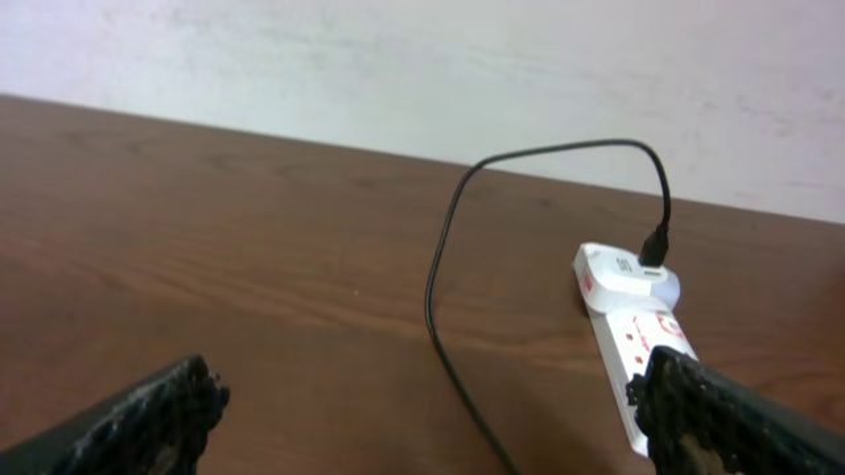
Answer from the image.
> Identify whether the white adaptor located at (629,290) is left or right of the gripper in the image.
right
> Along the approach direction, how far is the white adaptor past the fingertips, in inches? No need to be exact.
8 in
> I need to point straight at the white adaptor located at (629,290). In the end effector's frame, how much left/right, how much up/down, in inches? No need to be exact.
right: 6 in / down: 4 in
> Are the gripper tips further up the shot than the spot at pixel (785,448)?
yes
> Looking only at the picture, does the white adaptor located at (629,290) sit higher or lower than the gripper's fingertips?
higher
